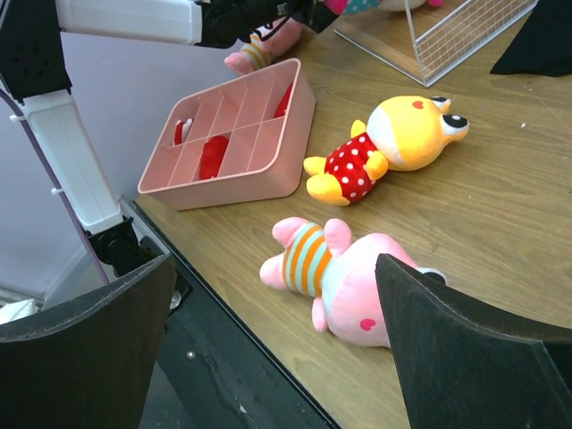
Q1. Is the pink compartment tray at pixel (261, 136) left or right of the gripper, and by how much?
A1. 34 mm left

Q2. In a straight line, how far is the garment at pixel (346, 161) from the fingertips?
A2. Approx. 318 mm

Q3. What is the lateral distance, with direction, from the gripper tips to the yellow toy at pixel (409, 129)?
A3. 147 mm right

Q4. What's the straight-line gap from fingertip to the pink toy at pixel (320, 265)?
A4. Approx. 242 mm

